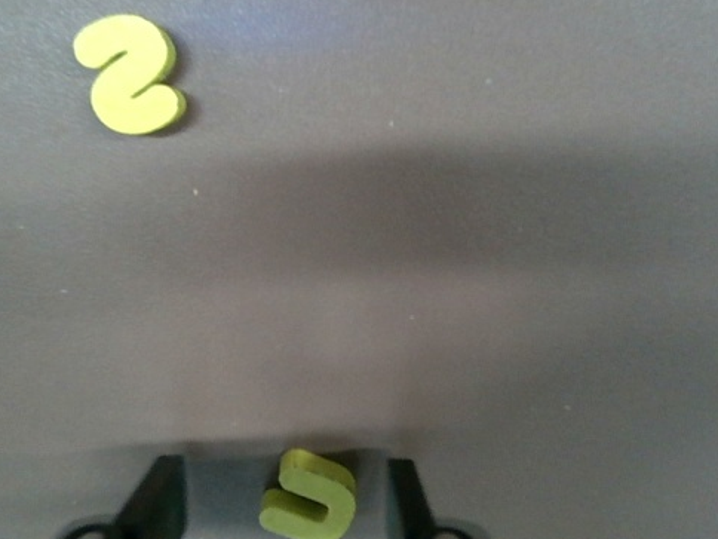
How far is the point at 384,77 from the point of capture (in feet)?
0.438

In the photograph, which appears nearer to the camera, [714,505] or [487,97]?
[487,97]

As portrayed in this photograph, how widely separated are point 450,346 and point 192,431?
7.4 cm

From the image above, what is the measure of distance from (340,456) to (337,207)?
0.230 feet

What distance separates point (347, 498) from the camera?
154mm

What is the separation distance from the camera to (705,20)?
13.3 cm

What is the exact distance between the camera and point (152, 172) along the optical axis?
0.448 ft

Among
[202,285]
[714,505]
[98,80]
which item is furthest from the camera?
[714,505]

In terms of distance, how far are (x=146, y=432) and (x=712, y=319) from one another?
6.06 inches

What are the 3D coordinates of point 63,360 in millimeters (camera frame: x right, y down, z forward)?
(-79, 24, 148)

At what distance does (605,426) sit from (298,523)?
88 millimetres

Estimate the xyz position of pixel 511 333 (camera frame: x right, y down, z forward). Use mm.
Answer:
(39, 17, 151)

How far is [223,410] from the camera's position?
154 millimetres

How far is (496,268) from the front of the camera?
0.481 ft

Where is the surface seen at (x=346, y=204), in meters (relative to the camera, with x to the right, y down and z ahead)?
(-0.003, -0.016, 0.141)

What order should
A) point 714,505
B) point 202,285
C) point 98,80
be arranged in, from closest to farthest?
point 98,80 → point 202,285 → point 714,505

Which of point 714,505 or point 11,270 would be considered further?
point 714,505

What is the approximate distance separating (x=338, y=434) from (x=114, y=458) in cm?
6.4

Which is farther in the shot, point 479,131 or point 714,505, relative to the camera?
point 714,505

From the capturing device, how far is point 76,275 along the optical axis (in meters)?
0.143

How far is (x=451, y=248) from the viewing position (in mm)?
145

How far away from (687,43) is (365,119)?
2.94 inches

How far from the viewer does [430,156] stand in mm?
139
